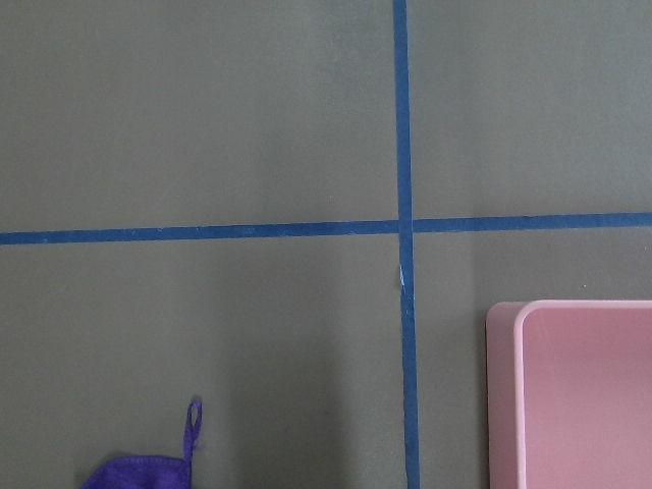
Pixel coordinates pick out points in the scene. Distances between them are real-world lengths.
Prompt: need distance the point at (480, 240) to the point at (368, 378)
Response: About 13.3 cm

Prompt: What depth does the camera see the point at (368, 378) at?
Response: About 35.4 cm

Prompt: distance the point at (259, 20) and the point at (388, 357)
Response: About 28.1 cm

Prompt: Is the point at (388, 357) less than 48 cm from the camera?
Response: Yes

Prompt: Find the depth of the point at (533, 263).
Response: About 34.6 cm

